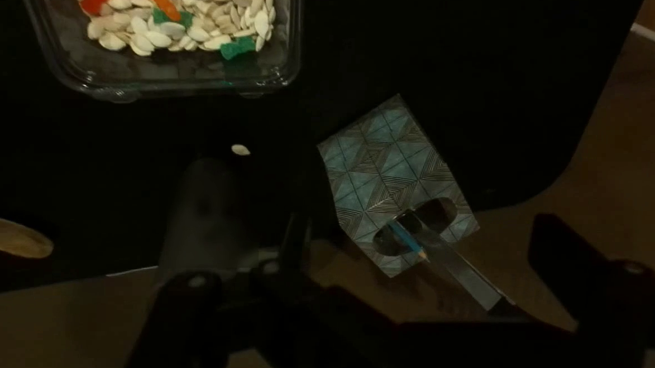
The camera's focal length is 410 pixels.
- Give me the depth of the light brown wooden spoon located at x=14, y=237. Tell me briefly.
- Estimated at 47.0 centimeters.
- Out of pixel x=471, y=107 and pixel x=319, y=35, which is closer in? Tell me briefly.
- It looks like pixel x=319, y=35 is nearer.
- Is it the case that pixel x=432, y=225 is closer to the camera than pixel x=282, y=168? Answer yes or no.
- Yes.
- the depth at pixel x=85, y=48? Tell me briefly.
- The depth is 32.3 centimeters.
- Range to pixel x=431, y=82? Tell me briefly.
- Its depth is about 44.7 centimeters.
- Tell me how far into the scene pixel x=506, y=20 sits, measured from the camera. Tell me briefly.
- I'd say 41.5 centimeters.
